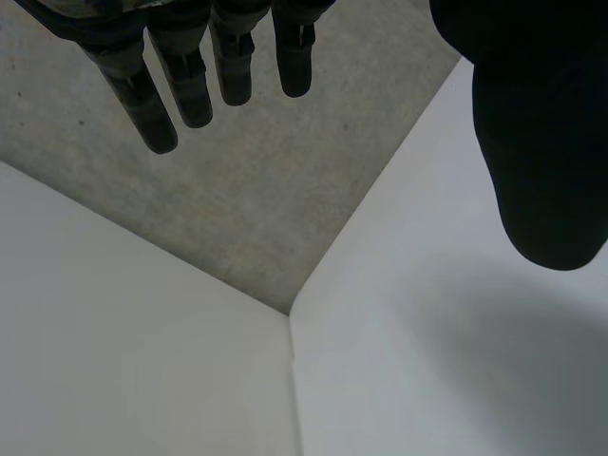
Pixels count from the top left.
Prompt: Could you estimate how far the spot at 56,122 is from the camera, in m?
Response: 0.594 meters

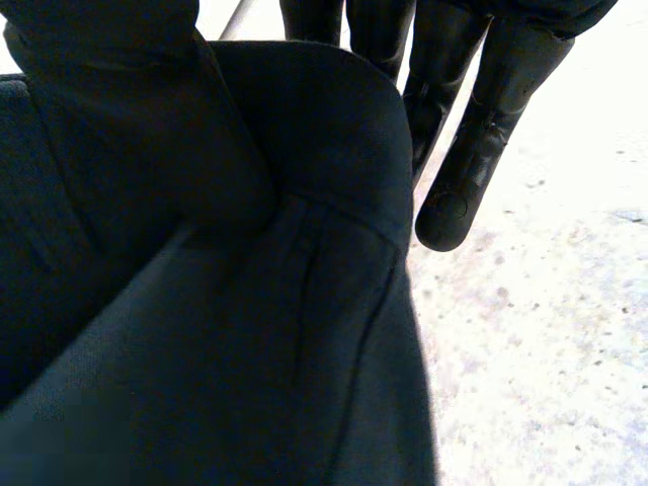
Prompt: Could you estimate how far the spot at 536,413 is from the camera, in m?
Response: 0.515 meters

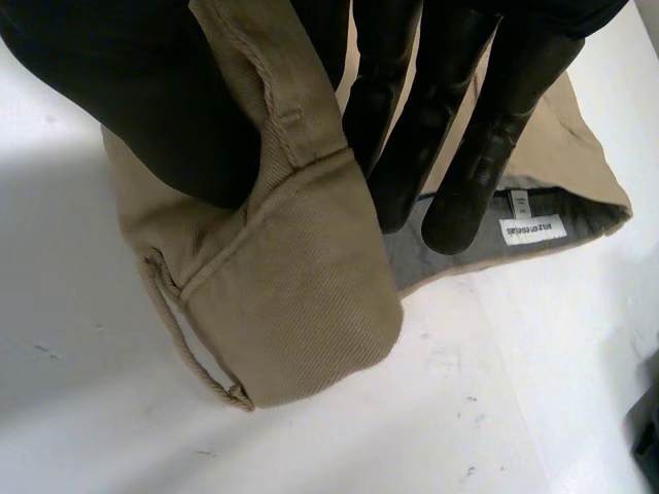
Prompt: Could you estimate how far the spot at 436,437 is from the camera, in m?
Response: 0.196 meters

